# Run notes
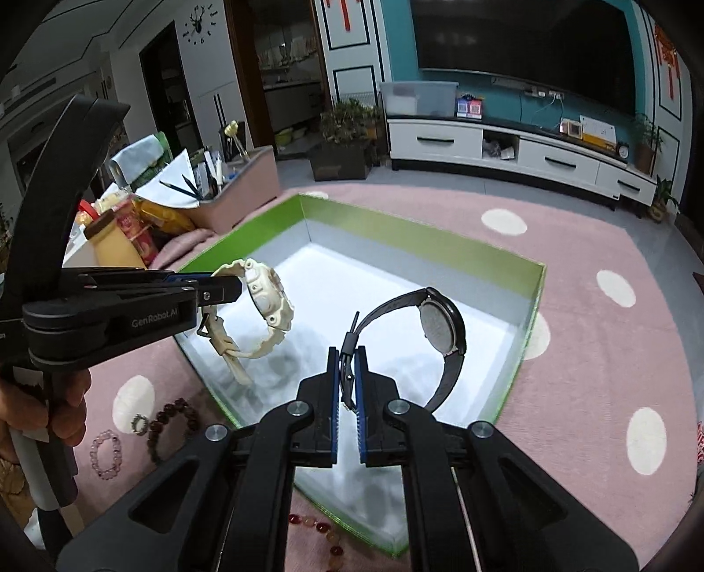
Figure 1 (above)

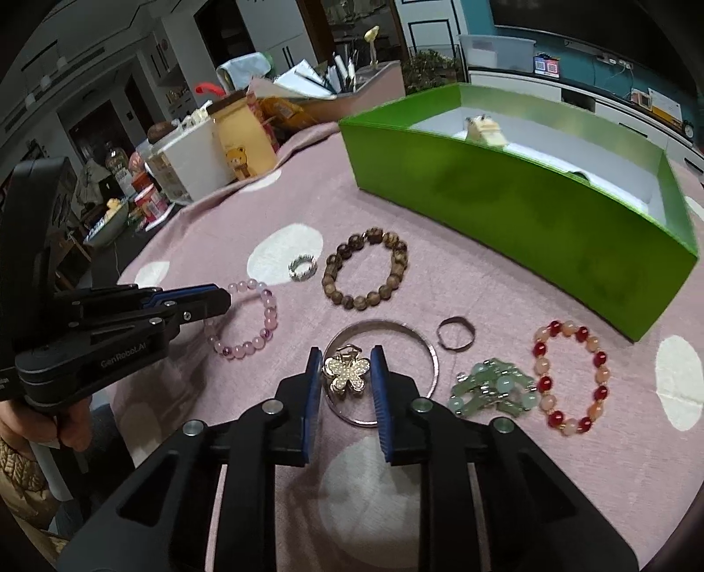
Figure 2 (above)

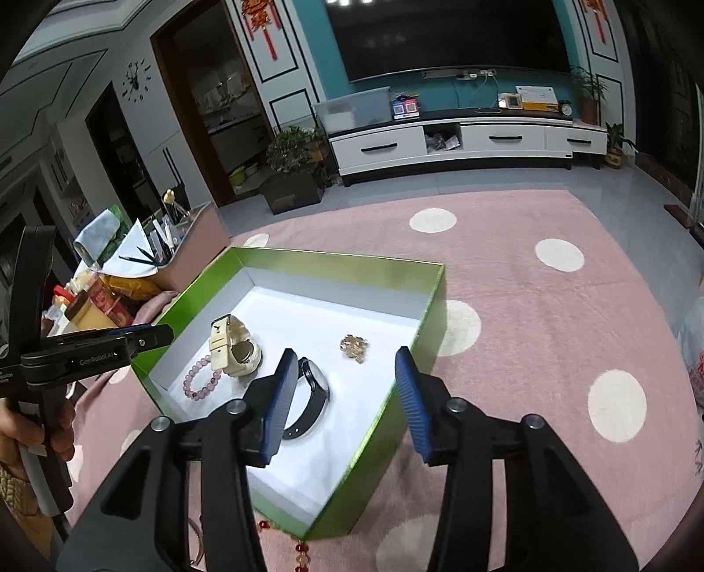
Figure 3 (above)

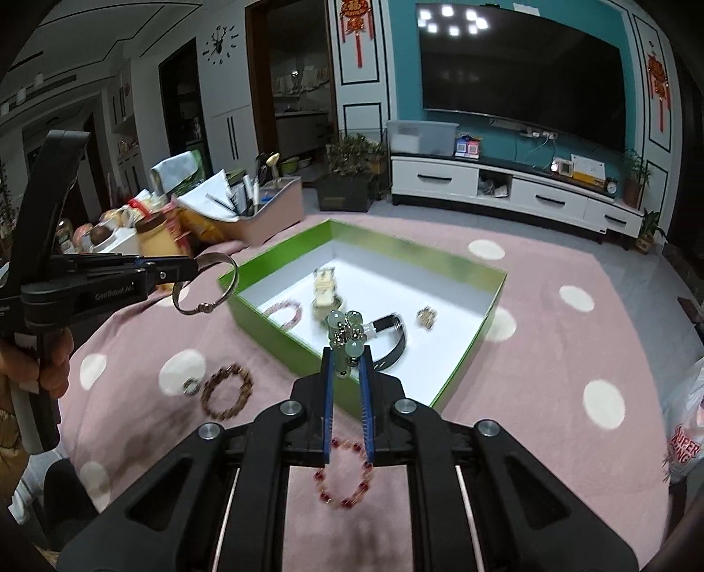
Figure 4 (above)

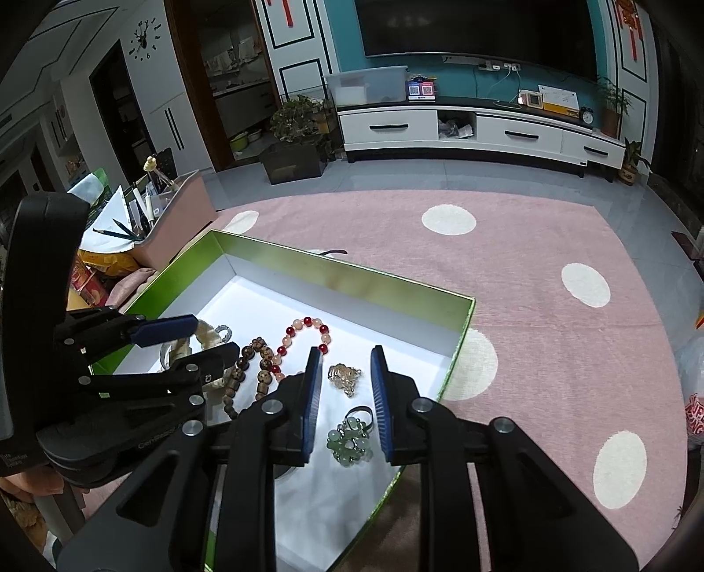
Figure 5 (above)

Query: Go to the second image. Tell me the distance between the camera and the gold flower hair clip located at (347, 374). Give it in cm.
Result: Roughly 12.4 centimeters.
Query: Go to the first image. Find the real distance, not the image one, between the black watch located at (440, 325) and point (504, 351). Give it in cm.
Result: That's roughly 11.5 centimeters.
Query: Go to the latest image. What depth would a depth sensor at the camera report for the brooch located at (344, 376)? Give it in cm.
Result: About 18.9 centimeters from the camera.
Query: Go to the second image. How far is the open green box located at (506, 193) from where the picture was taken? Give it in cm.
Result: Maybe 12.7 centimeters.
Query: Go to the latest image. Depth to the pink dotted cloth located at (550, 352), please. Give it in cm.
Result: Depth: 17.8 centimeters.
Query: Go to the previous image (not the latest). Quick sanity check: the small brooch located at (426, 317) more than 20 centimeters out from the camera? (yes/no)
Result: Yes
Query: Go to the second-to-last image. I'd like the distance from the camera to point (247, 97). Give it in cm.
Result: Roughly 208.5 centimeters from the viewpoint.
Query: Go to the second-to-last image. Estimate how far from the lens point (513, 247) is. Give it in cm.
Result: Roughly 45.2 centimeters.
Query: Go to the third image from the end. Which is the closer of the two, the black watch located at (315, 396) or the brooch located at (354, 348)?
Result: The nearer one is the black watch.
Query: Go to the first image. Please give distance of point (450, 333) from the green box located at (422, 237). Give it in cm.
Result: Roughly 12.8 centimeters in a straight line.
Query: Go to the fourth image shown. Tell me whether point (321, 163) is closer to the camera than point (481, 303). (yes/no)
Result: No
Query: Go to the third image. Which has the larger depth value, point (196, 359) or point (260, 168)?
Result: point (260, 168)
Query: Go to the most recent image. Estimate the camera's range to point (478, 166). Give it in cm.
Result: That's 140.8 centimeters.
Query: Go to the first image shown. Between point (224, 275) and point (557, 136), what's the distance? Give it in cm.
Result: approx 188.1 centimeters
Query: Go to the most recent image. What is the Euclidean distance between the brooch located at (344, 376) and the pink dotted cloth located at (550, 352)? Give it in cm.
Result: Around 17.5 centimeters, point to point.
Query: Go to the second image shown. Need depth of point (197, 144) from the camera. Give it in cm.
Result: I'd say 32.7 centimeters.
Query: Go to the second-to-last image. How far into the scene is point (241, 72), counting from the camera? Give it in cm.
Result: Point (241, 72) sits about 191.7 centimeters away.
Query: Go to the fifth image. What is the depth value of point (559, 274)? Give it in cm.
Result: Roughly 23.2 centimeters from the viewpoint.
